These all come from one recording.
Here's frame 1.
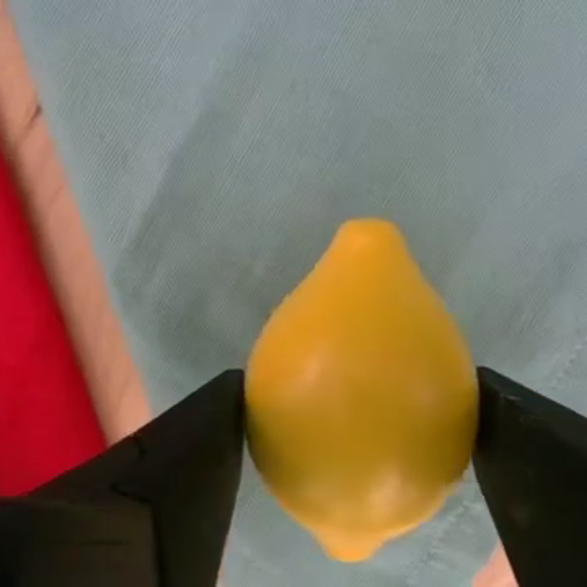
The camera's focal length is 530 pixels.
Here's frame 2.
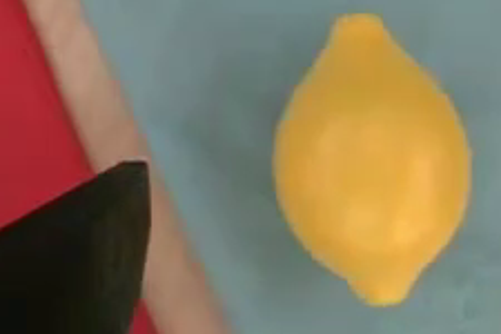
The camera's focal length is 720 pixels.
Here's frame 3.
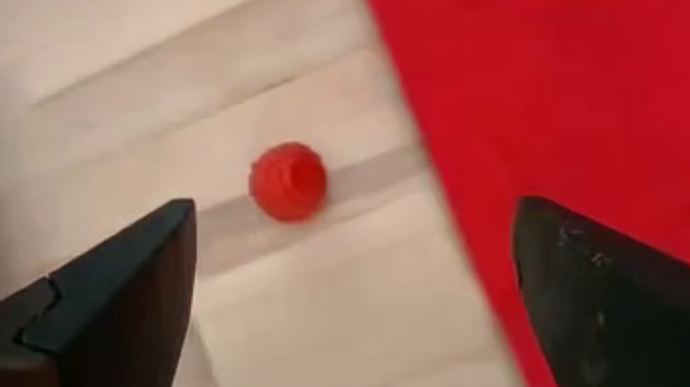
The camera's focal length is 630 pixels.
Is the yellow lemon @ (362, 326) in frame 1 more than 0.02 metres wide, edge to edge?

yes

